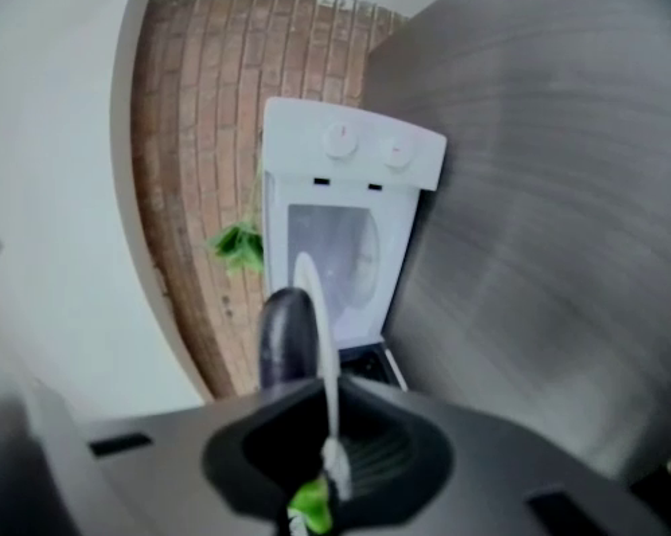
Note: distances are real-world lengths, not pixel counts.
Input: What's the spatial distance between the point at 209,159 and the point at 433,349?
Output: ~72.5 cm
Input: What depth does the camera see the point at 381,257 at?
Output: I'd estimate 36.4 cm.
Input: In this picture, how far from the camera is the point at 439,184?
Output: That's 28.2 cm.
